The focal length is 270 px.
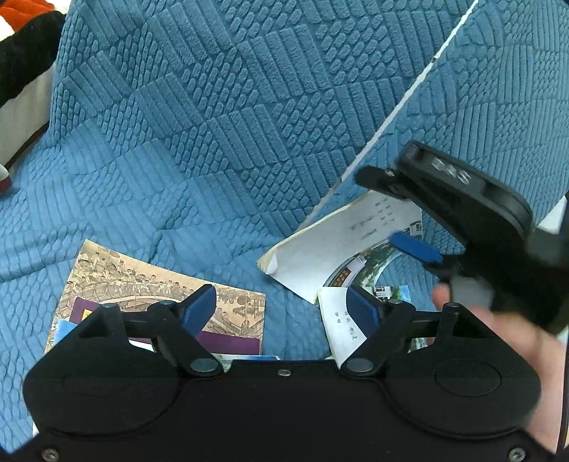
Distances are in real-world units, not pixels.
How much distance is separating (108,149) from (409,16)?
35.4 centimetres

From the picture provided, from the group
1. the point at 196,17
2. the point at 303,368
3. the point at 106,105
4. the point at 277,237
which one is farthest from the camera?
the point at 277,237

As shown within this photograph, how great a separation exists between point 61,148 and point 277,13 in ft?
0.988

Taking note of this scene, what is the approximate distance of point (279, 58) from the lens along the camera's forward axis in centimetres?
20.5

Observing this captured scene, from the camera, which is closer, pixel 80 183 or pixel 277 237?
pixel 80 183

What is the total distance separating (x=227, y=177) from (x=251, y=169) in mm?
31

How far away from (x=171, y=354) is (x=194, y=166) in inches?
10.48

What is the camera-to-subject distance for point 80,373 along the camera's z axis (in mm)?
44

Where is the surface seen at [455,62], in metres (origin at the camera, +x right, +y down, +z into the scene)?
(0.152, -0.144, 0.162)

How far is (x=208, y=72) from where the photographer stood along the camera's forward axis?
0.219 metres

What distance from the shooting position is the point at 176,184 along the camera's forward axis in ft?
0.976

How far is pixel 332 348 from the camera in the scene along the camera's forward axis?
0.925ft

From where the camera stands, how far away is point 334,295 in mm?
325

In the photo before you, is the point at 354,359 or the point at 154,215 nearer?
the point at 354,359

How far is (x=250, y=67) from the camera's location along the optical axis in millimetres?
213

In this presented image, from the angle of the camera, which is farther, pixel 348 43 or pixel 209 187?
pixel 209 187

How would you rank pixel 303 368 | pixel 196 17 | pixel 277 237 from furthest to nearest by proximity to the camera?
pixel 277 237 > pixel 196 17 > pixel 303 368

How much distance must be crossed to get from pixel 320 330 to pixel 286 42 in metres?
0.307

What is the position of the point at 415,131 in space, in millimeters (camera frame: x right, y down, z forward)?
(122, -86, 210)

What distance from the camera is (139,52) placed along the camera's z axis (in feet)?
0.645

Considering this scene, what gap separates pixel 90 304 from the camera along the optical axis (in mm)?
160

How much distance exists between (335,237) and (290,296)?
0.089m

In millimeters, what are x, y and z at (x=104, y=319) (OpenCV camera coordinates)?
(-65, 35, 76)
